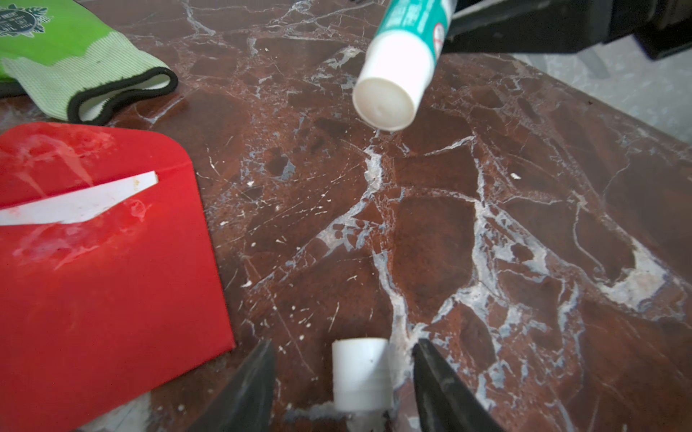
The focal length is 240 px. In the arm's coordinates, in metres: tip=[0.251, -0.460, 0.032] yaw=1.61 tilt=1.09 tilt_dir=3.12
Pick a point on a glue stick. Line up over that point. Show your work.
Glue stick: at (404, 56)
Where the gripper would land: (341, 356)
Gap right in the image ≈ 0.007 m
Gap up in the image ≈ 0.062 m
Image right, in the arm's axes = (cos(yaw), sin(yaw)) = (cos(1.61), sin(1.61)) = (-0.039, 0.999)
Image up, in the arm's axes = (-sin(yaw), cos(yaw)) = (-0.999, -0.039)
Move = gap right · image right + gap up · image up = 0.007 · (-0.039, 0.999) + 0.062 · (-0.999, -0.039) = (-0.062, 0.005) m
Target = tip + move = (0.251, -0.460) + (-0.062, 0.005) = (0.189, -0.455) m
Length of the move = √((-0.062)² + 0.005²) = 0.062 m
Lined up to begin with (within 0.02 m)? 0.062 ≥ 0.02, so no
